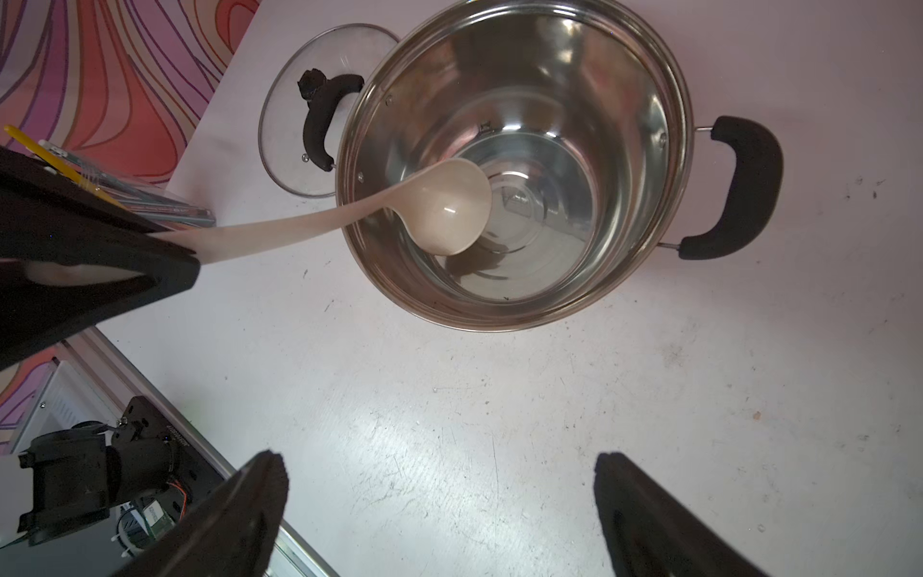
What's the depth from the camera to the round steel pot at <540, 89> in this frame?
31.1 cm.
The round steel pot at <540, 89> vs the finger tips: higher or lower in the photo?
Higher.
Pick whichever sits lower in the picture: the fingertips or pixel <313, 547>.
Pixel <313, 547>.
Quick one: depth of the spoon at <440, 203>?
30.5 cm.
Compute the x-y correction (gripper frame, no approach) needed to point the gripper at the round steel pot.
8.8 cm right, then 10.9 cm up.
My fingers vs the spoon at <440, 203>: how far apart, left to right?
0.7 cm left.
